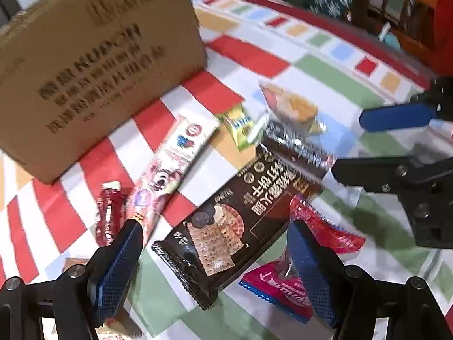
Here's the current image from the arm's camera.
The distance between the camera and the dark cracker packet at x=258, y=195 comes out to 17.0 centimeters.
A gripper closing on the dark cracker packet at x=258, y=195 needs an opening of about 5.5 centimeters.
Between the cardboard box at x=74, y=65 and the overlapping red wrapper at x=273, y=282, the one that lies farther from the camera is the cardboard box.
